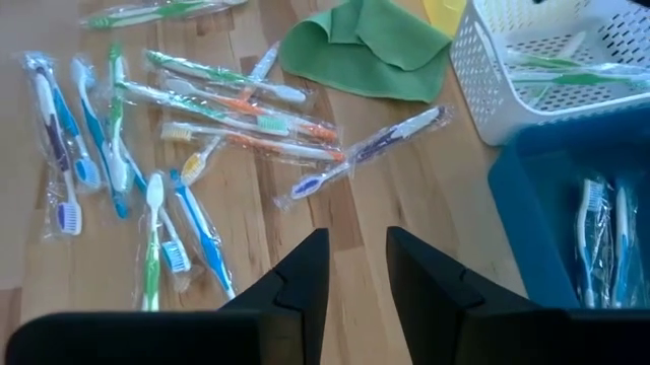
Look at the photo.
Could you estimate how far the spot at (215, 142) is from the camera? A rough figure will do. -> around 33 centimeters
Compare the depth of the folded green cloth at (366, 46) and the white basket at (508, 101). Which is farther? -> the folded green cloth
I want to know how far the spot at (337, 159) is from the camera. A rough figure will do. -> around 32 centimeters
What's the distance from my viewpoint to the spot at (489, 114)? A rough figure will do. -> around 30 centimeters
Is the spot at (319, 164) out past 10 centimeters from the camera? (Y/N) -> Y
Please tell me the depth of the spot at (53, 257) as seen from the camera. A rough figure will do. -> around 29 centimeters
